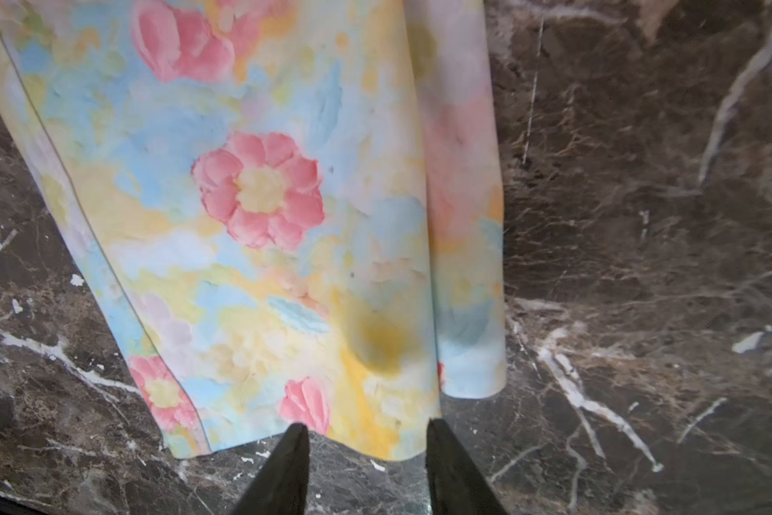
Along where the gripper points, the separation between its tips and the skirt at pixel (264, 186) is 5.9 cm.
The horizontal and vertical correction to target the skirt at pixel (264, 186) is 4.0 cm to the left and 6.0 cm up.
